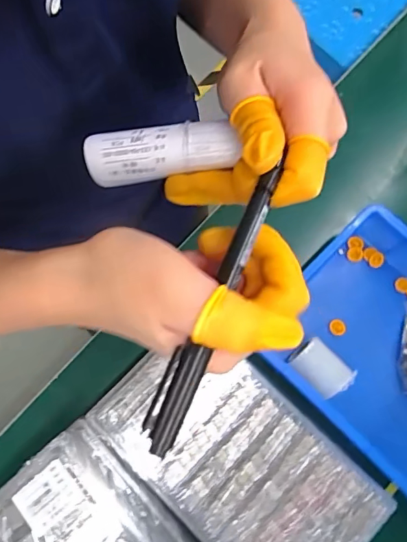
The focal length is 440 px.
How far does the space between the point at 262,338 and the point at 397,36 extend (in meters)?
0.944

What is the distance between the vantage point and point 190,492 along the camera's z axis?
1.486ft

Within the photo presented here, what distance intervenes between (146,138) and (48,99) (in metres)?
0.060

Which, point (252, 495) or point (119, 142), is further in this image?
point (252, 495)

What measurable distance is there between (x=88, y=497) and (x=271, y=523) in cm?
19.8

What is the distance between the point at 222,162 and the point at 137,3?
108mm

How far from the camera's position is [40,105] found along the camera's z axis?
23.7 centimetres

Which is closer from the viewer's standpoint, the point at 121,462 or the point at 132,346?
the point at 121,462

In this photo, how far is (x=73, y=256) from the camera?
194 mm

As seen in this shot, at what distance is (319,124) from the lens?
204mm

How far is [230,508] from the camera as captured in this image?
45.2cm

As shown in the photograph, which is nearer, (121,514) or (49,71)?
(49,71)

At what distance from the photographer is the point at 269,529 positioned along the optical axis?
0.449 metres

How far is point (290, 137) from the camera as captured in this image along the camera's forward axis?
0.665 feet

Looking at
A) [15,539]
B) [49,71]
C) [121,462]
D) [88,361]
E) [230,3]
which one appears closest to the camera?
[49,71]

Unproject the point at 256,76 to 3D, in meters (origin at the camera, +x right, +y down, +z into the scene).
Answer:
(0.024, -0.091, 0.215)

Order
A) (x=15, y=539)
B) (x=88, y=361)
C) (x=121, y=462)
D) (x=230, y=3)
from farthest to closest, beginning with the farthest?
1. (x=88, y=361)
2. (x=121, y=462)
3. (x=15, y=539)
4. (x=230, y=3)

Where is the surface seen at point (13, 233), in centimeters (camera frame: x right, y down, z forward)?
(-15.3, -3.0, 34.2)

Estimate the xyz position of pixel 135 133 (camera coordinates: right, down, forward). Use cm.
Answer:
(-3.8, -7.4, 23.9)

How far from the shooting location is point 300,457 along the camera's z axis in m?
0.470

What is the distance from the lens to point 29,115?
234 millimetres

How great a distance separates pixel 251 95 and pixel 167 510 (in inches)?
16.12

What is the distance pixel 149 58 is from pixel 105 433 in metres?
0.364
